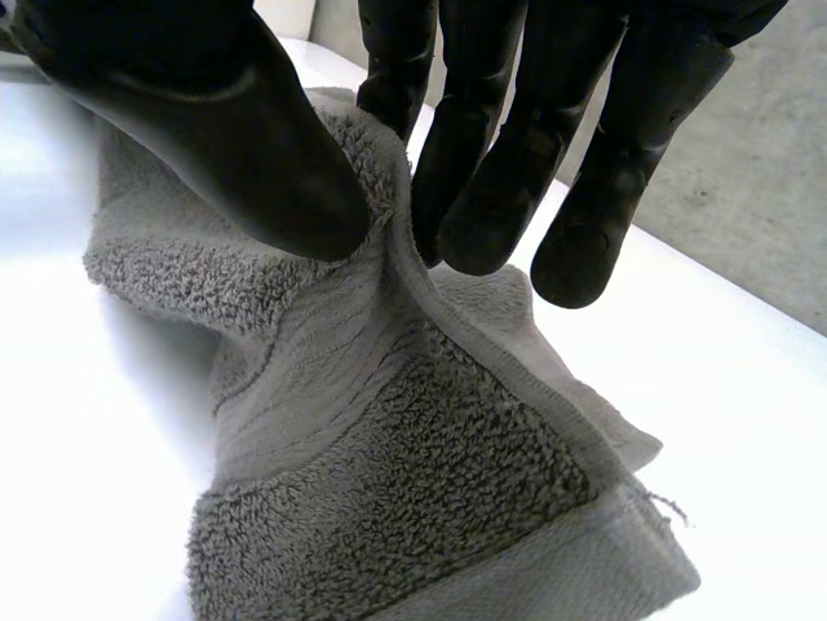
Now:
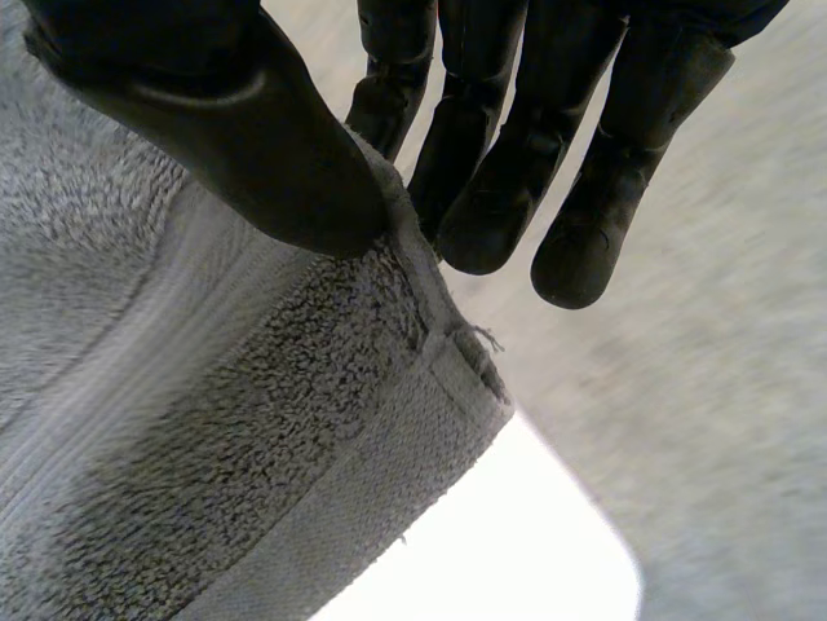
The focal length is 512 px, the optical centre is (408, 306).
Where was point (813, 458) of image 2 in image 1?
out of view
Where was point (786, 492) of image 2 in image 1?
out of view
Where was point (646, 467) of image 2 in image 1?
out of view
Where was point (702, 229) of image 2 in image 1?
out of view
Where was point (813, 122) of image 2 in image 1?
out of view
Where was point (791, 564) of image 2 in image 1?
out of view
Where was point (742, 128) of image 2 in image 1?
out of view
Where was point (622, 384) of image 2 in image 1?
out of view
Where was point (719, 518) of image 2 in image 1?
out of view
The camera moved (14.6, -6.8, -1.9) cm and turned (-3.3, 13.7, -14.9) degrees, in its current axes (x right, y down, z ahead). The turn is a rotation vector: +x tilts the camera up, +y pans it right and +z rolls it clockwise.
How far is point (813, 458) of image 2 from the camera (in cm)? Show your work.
Same point in image 1: out of view, so can't triangulate
Depth by eye ≈ 56.3 cm
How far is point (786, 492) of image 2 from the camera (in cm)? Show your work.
Same point in image 1: out of view, so can't triangulate
Depth by eye ≈ 58.1 cm
